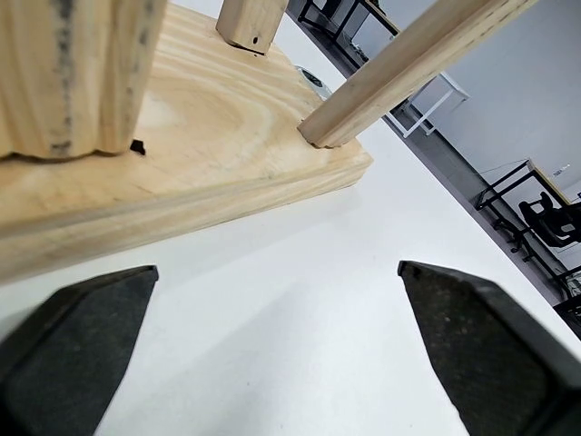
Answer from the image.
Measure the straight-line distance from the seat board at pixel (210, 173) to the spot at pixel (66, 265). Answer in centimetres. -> 6.0
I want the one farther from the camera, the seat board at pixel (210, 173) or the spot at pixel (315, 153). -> spot at pixel (315, 153)
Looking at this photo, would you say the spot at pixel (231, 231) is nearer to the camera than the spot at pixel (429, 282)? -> no
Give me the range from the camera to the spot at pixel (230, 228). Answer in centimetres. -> 14.2
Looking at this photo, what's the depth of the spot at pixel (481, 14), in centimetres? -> 12.8
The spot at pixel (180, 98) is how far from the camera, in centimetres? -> 13.4
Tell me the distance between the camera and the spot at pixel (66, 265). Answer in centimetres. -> 9.2
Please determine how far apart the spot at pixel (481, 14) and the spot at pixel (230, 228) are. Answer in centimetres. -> 15.8
